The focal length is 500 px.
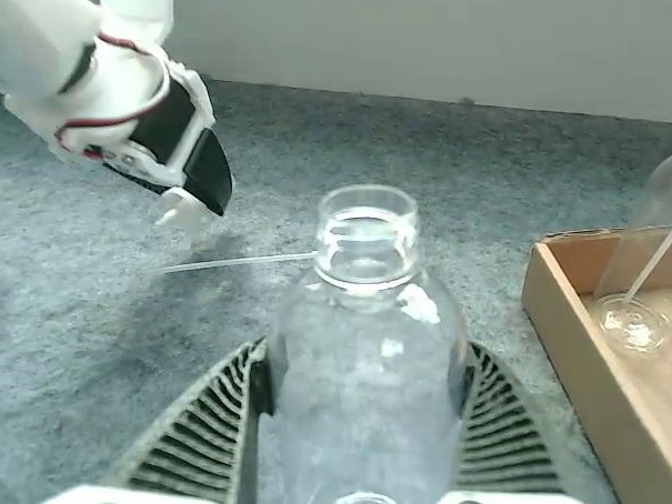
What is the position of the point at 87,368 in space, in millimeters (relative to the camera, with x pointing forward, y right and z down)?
(241, -117, 55)

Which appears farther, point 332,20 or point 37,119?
point 332,20

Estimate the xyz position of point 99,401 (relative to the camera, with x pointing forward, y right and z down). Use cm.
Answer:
(22.8, -10.5, 6.6)

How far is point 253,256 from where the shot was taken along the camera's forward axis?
296 mm

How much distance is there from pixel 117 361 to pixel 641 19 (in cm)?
40.9

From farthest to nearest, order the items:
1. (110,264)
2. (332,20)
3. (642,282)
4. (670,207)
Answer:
1. (332,20)
2. (110,264)
3. (642,282)
4. (670,207)

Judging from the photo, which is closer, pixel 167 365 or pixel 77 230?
pixel 167 365

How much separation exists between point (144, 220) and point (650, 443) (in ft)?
0.95

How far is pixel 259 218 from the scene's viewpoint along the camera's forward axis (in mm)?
323

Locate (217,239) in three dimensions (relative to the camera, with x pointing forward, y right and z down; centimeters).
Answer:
(30.9, -7.3, -0.8)

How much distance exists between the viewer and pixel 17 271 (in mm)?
292

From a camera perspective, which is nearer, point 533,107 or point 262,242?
point 262,242

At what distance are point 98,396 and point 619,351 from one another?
24.1 centimetres

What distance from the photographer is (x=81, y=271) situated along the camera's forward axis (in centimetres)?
29.1

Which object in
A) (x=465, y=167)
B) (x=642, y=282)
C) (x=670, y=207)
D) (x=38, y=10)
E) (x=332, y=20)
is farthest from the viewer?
(x=332, y=20)

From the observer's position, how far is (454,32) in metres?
0.40

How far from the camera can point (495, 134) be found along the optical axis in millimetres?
386

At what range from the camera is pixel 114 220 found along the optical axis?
1.068ft

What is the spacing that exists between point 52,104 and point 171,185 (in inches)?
2.12

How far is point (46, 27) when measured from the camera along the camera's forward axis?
0.17 m

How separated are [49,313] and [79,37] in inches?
5.81

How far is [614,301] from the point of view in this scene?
0.815ft

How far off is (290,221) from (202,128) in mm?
102
